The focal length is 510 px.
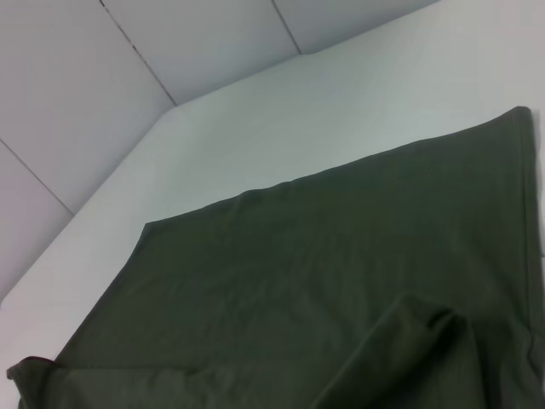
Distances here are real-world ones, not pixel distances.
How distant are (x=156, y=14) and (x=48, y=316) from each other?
63.0 cm

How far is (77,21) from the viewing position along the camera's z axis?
1038 mm

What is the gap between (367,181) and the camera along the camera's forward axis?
0.53 m

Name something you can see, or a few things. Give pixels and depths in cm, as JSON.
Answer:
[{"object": "grey panelled wall", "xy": [128, 77], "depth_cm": 112.2}]

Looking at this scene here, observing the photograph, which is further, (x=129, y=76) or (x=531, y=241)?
(x=129, y=76)

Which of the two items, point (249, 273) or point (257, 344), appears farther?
point (249, 273)

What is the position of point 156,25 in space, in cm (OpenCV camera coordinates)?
(-24.7, -36.6, 105.8)

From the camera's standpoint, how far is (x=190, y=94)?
1159mm

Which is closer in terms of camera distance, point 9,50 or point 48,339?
point 48,339

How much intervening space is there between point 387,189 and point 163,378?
0.27 m

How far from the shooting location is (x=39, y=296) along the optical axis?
0.78 meters

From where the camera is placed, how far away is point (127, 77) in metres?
1.12

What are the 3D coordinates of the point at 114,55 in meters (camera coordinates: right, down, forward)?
(-0.345, -0.318, 1.100)

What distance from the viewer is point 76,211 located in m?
1.01

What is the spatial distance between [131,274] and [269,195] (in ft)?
0.67

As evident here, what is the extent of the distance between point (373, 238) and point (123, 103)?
81.2cm

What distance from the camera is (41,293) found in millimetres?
783

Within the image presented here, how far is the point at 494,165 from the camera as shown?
0.45 m
